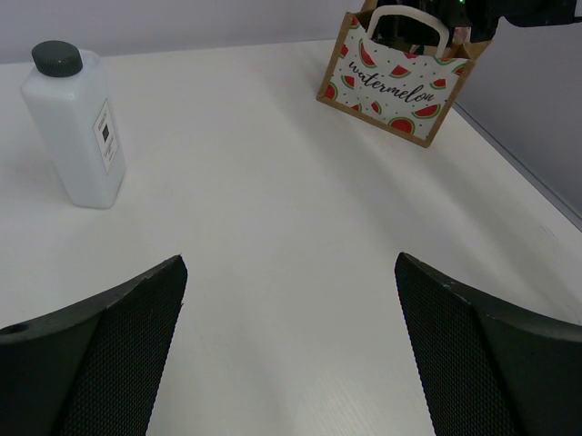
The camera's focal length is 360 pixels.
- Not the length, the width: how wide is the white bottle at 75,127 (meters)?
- Around 0.069 m, I'd say.
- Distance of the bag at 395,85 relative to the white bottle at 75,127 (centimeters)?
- Straight line: 43.8 cm.
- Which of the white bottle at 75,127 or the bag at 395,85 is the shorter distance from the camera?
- The white bottle is nearer the lens.
